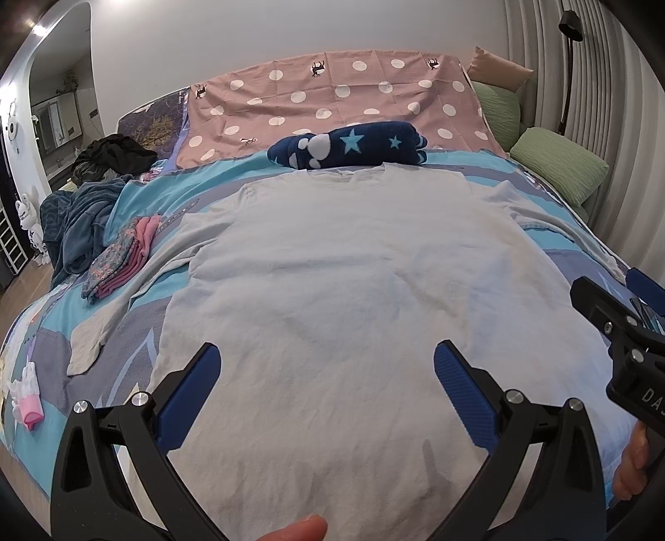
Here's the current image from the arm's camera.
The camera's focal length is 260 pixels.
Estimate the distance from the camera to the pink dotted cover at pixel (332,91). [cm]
around 94.0 cm

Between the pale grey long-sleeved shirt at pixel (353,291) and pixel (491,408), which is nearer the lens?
pixel (491,408)

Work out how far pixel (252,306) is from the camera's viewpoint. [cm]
around 22.3 cm

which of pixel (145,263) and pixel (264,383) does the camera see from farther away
pixel (145,263)

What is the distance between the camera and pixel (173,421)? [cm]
around 6.1 cm

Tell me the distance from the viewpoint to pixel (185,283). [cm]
around 26.0 cm

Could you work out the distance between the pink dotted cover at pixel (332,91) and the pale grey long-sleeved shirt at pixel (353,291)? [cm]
around 108.1 cm

